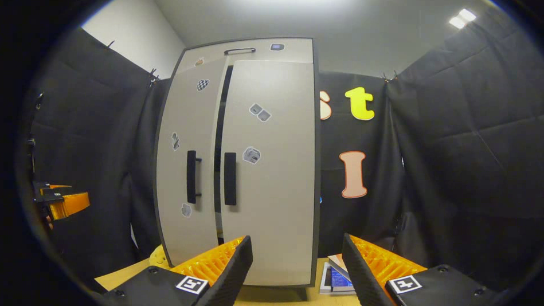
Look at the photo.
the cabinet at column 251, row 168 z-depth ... 17.9 inches.
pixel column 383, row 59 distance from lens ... 43.2 inches.
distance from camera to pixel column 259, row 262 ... 16.9 inches.
